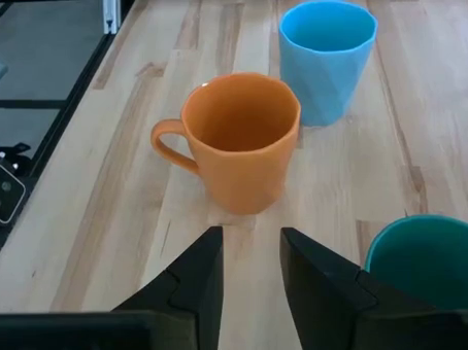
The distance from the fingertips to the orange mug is 20.7 centimetres.
